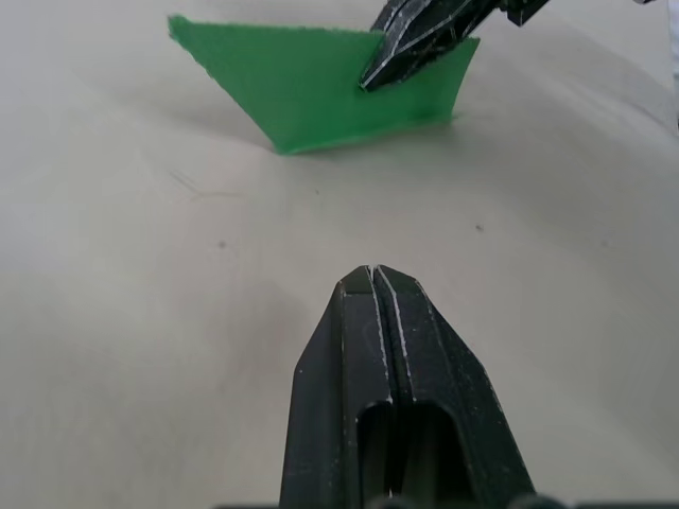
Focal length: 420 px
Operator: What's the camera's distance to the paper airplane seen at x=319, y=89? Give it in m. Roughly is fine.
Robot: 0.17 metres.
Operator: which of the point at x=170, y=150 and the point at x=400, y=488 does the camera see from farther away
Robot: The point at x=170, y=150.
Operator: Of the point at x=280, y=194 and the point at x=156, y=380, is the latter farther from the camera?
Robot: No.
